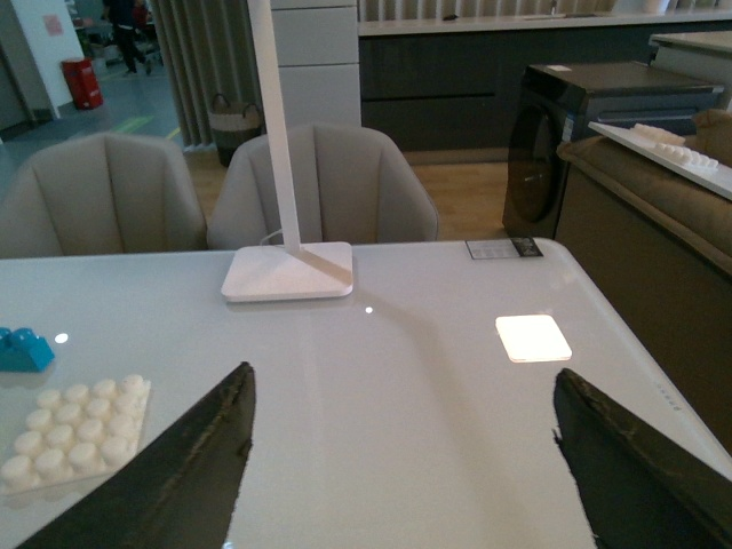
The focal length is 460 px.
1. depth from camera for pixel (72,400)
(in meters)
Approximately 0.531 m
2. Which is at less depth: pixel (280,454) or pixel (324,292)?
Pixel (280,454)
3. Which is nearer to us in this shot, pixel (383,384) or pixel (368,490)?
Pixel (368,490)
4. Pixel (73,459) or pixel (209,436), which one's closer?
Pixel (209,436)
